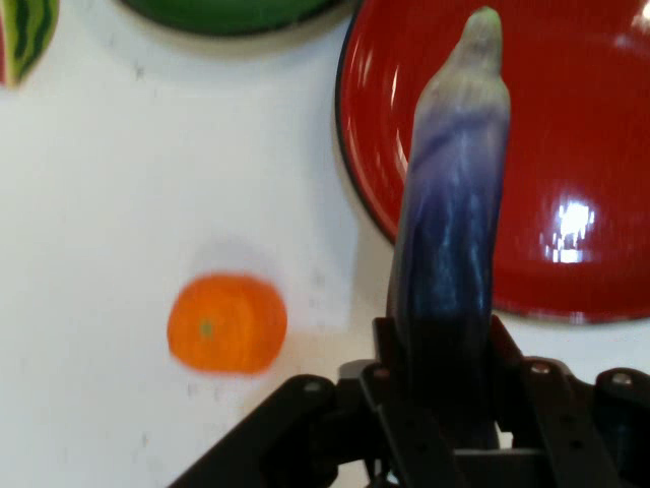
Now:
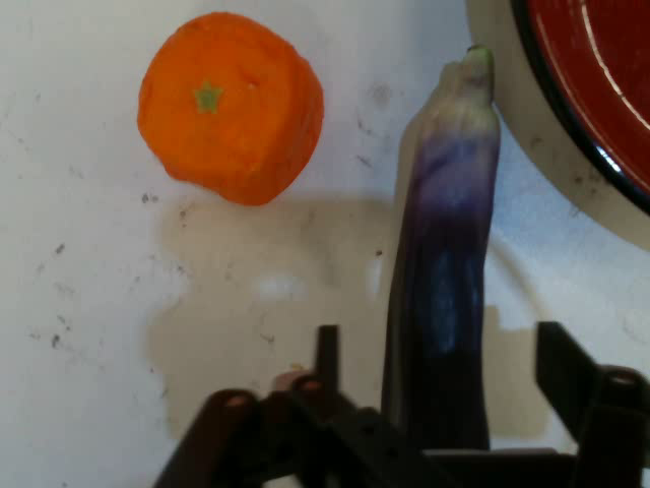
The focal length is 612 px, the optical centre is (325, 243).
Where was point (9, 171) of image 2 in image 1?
[100, 399]
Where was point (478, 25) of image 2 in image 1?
[366, 220]
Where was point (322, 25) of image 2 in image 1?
[270, 249]
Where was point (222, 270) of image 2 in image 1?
hidden
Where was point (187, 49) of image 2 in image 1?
[187, 303]
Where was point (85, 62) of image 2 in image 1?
[131, 315]
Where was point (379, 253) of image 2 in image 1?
hidden
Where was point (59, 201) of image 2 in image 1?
[136, 410]
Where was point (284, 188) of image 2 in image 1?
[275, 359]
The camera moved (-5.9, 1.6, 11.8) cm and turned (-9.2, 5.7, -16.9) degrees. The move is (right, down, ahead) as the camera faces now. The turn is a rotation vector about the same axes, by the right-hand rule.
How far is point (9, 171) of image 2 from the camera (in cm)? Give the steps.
Same point in image 1: (100, 399)
Lens distortion: small
Corrected for the turn = (100, 399) rotated by (9.2, -5.7, 16.9) degrees = (11, 221)
Shift in y = 221 - 171 = 50 px
Pixels from centre = 221 - 243 = -22 px
Depth = (focal length * move down - pixels from centre * move ahead) / shift = (612 * 1.6 - (-22) * 11.8) / 50 = (979.2 - (-259.6)) / 50 = 1238.8 / 50 = 24.8 cm
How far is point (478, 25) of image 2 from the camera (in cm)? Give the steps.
Same point in image 1: (366, 220)
Lens distortion: small
Corrected for the turn = (366, 220) rotated by (9.2, -5.7, 16.9) degrees = (326, 126)
Shift in x = 326 - 478 = -152 px
Pixels from centre = 326 - 325 = 1 px
Depth = (focal length * move right - pixels from centre * move ahead) / shift = (612 * (-5.9) - 1 * 11.8) / (-152) = (-3610.8 - 11.8) / (-152) = -3622.6 / (-152) = 23.8 cm
